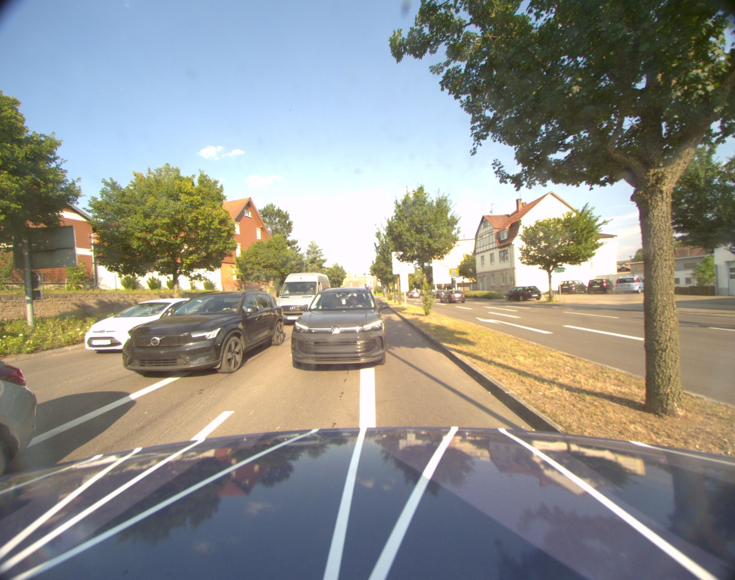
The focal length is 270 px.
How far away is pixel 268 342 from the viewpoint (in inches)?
279

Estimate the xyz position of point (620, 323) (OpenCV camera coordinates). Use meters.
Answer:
(10.22, 1.35, 11.04)

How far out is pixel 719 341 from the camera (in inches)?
286

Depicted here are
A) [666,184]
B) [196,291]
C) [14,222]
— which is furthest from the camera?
[196,291]

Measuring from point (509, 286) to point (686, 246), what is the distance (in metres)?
22.1

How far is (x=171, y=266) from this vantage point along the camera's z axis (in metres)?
15.0

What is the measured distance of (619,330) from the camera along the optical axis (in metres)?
9.42

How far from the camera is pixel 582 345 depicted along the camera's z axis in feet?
23.7

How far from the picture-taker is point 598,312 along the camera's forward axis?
1524 centimetres

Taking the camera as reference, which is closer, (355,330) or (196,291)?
(355,330)

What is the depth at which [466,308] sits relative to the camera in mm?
21038

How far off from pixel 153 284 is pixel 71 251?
17362 millimetres

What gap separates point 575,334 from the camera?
885cm

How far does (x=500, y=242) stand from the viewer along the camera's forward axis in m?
36.1

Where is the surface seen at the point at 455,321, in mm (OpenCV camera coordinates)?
(3884, 1410, 11955)

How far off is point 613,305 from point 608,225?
619 centimetres

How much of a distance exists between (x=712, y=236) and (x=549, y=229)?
9.81 metres

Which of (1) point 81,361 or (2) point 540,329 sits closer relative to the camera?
(1) point 81,361

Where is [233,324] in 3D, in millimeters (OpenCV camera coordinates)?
(-2808, 727, 5584)

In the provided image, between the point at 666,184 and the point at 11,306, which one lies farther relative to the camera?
the point at 11,306

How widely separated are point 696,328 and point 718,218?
554cm

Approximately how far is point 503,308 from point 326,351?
18.6 m

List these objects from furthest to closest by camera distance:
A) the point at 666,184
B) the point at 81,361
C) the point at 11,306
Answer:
the point at 11,306 > the point at 81,361 > the point at 666,184
